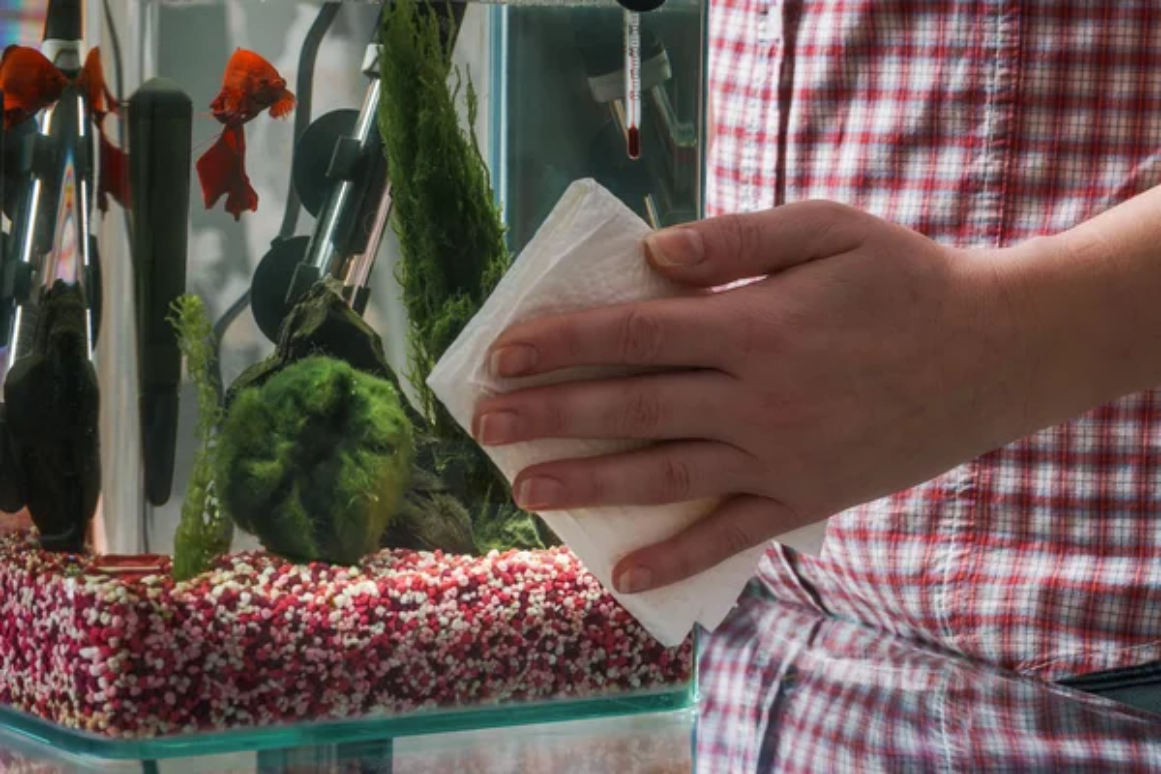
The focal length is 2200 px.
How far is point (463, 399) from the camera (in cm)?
70.9
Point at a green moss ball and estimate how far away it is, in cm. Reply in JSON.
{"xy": [316, 461], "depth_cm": 75.4}
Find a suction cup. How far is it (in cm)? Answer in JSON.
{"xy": [320, 157], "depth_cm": 76.3}
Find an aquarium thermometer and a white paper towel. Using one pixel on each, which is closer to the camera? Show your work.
Aquarium thermometer: at (633, 82), depth ≈ 81.5 cm
White paper towel: at (564, 285), depth ≈ 71.7 cm
Comparison: 71.7 < 81.5
Closer: white paper towel
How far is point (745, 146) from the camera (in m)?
1.072
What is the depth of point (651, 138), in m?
0.825
